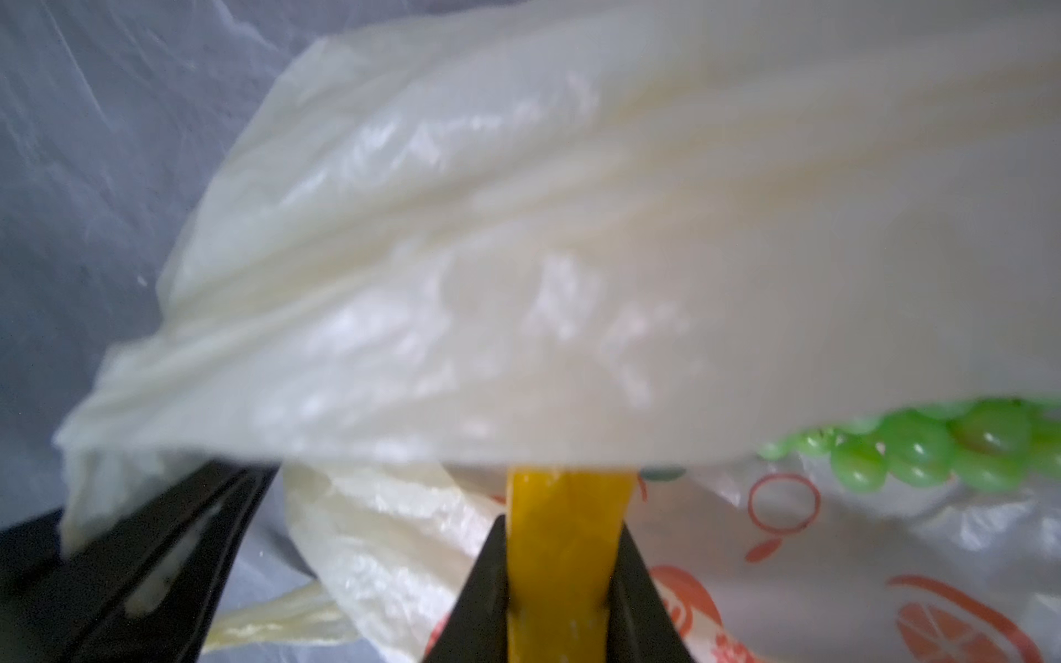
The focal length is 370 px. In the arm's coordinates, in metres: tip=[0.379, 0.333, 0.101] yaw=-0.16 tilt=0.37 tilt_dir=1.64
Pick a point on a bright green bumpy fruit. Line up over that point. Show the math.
Bright green bumpy fruit: at (860, 468)
Spot straight below the gripper: (548, 534)
Offset right in the image: about 0.118 m
Offset up in the image: about -0.009 m, ignoring height (the point only appears above the landing spot because of the viewpoint)
Image right, in the arm's axes = (cos(yaw), sin(yaw)) = (cos(-0.16), sin(-0.16)) = (0.987, -0.159)
Image up, in the arm's axes = (-sin(yaw), cos(yaw)) = (0.159, 0.987)
Move = offset right * image right + offset up * image up = 0.118 * (0.987, -0.159) + (-0.009) * (0.159, 0.987) = (0.115, -0.028) m
New position = tip + move = (0.379, 0.333) + (0.115, -0.028) = (0.494, 0.305) m
Length of the move = sqrt(0.115^2 + (-0.028)^2) = 0.118 m
Lined up already (within 0.02 m)? 0.118 >= 0.02, so no
